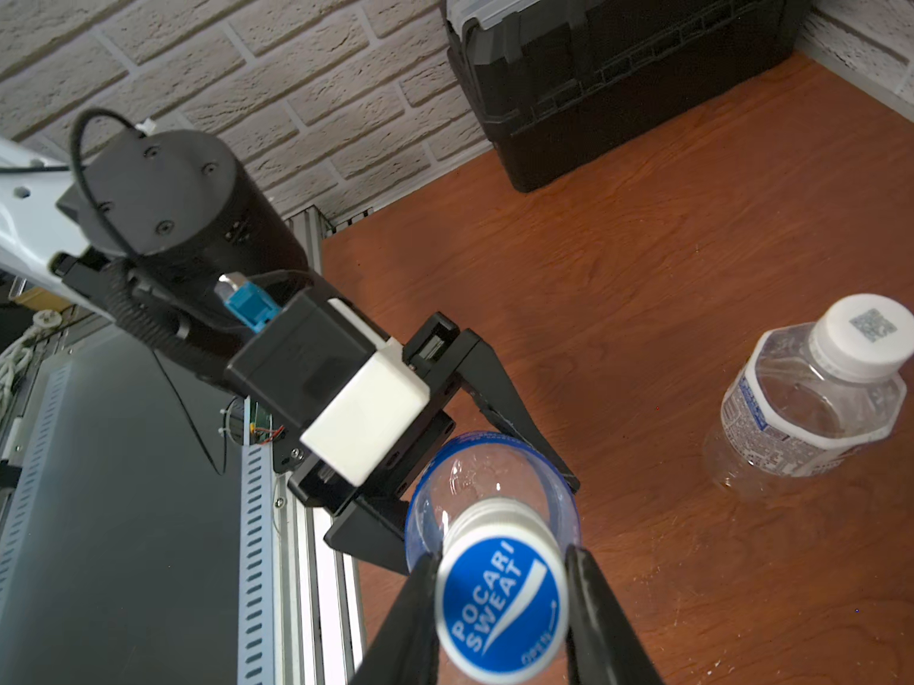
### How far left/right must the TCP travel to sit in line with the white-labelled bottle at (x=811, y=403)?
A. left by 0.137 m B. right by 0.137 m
B. right by 0.137 m

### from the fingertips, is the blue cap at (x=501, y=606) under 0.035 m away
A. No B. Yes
B. Yes

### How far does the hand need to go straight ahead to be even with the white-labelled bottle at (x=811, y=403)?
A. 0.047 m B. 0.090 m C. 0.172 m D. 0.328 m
B. 0.090 m

